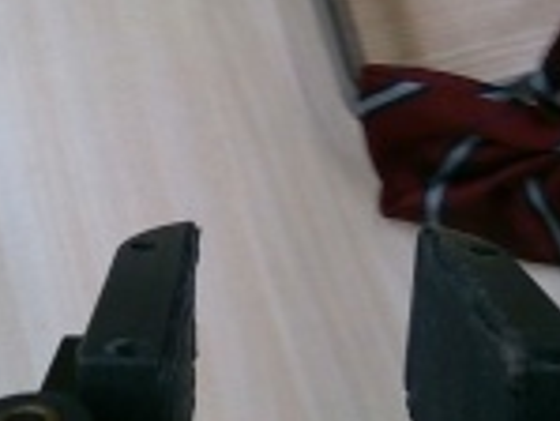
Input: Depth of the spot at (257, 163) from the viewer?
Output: Roughly 0.275 metres.
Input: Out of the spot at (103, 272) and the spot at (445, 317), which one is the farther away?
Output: The spot at (103, 272).
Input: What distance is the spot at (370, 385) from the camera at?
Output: Roughly 0.264 metres.
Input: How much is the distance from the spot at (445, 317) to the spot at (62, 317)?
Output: Roughly 0.200 metres.
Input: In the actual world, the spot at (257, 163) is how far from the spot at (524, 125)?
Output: Roughly 0.087 metres.
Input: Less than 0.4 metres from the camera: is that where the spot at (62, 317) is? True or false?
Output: True.
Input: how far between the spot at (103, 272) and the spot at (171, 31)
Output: Roughly 0.086 metres.
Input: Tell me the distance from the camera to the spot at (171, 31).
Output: Roughly 0.282 metres.
